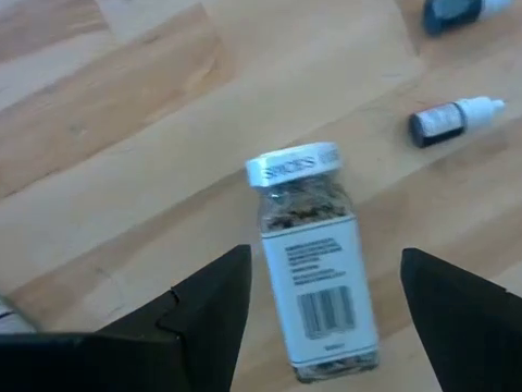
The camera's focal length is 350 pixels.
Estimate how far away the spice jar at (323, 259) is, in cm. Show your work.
Real span ~ 4.2 cm
Endpoints: (269, 271), (361, 251)
Span in pixels = sqrt((361 - 269)**2 + (271 - 251)**2) = 94 px
Depth = focal length * real span / span in pixels = 350 * 4.2 / 94 = 15.6 cm
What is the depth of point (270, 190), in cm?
15.7
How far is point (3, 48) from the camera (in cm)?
18.4
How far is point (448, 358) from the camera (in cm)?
8.1
